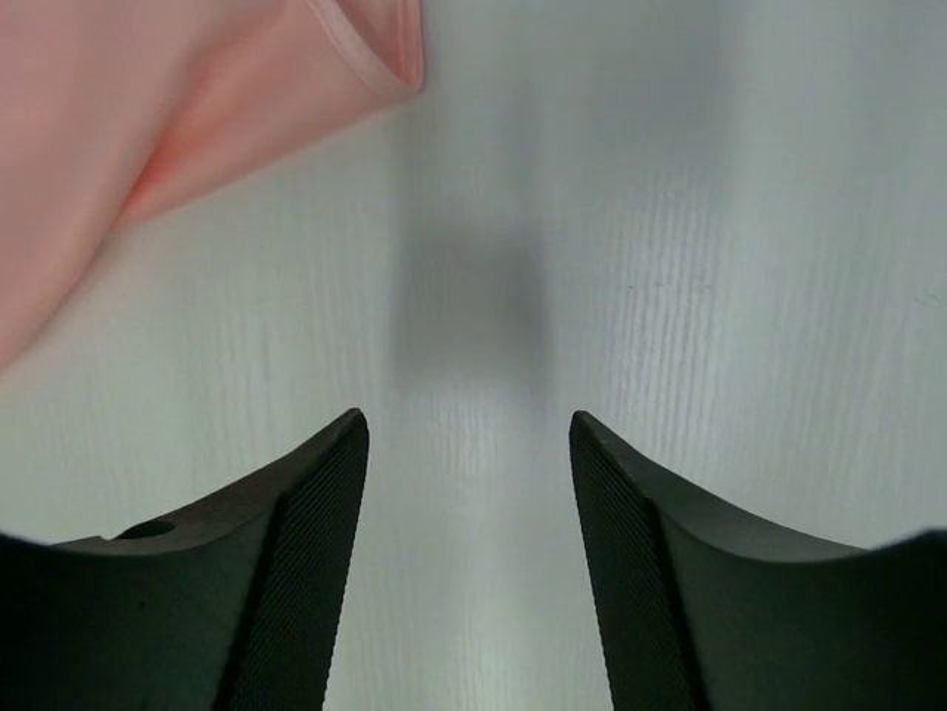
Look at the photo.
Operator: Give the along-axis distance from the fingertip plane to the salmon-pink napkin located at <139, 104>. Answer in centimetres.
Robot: 10.3 centimetres.
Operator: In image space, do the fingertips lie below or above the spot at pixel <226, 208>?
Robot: Below.
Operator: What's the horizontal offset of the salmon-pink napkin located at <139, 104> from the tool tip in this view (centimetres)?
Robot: Left: 10.9 centimetres.
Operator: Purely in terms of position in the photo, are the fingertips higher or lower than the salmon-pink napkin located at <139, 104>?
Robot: Lower.
